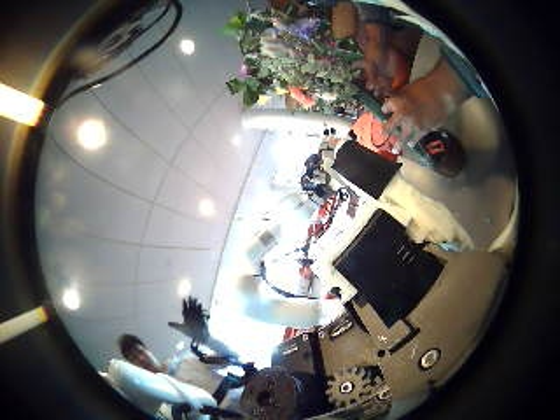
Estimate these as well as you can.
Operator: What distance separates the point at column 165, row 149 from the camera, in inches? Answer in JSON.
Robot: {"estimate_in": 53.0}
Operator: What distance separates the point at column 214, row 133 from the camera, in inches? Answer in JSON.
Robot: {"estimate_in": 86.0}
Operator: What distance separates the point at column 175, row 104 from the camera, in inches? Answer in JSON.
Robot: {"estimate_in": 49.2}
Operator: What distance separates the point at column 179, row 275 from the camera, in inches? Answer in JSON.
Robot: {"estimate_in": 69.3}
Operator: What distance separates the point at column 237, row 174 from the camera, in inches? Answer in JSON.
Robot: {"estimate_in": 125.7}
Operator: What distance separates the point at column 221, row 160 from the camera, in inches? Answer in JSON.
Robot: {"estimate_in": 99.8}
